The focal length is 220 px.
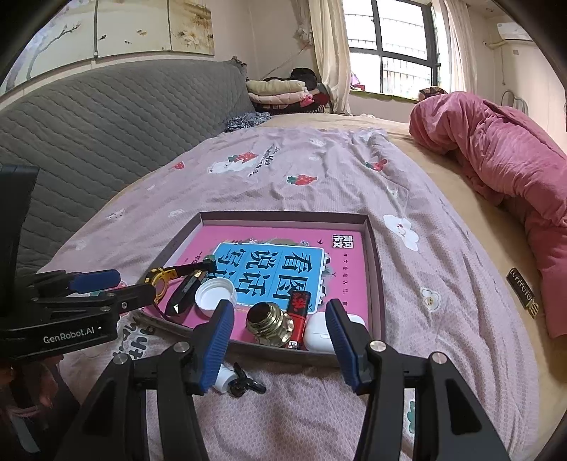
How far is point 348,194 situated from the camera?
0.44 m

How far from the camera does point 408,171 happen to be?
457mm

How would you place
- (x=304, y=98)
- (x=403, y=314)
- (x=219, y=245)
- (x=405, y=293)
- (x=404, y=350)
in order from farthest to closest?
(x=304, y=98), (x=219, y=245), (x=405, y=293), (x=403, y=314), (x=404, y=350)

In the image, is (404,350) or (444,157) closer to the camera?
(404,350)

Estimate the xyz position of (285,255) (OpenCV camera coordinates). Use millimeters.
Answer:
(5, 10, 309)

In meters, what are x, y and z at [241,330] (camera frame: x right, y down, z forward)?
(-0.043, 0.089, 0.220)

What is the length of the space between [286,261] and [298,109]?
5.786ft

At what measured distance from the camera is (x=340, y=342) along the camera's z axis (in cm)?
8.7

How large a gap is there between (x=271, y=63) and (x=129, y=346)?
9.454 feet

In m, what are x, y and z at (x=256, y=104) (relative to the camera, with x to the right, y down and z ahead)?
(-0.217, -1.256, 1.594)

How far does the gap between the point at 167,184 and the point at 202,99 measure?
31.72 inches

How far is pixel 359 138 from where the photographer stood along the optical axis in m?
0.74

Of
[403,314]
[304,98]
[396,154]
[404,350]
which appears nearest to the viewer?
[404,350]

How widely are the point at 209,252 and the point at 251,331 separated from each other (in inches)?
7.20

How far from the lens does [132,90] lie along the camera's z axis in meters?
0.56

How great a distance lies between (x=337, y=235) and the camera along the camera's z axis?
0.33 metres

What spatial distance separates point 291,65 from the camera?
1958 millimetres

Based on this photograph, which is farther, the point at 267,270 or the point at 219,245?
the point at 219,245

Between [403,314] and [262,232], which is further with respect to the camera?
[262,232]

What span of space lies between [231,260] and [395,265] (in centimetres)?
23.6

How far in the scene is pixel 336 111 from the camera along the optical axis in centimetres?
207.1

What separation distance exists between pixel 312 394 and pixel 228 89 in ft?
5.61

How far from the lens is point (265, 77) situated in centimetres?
195.5
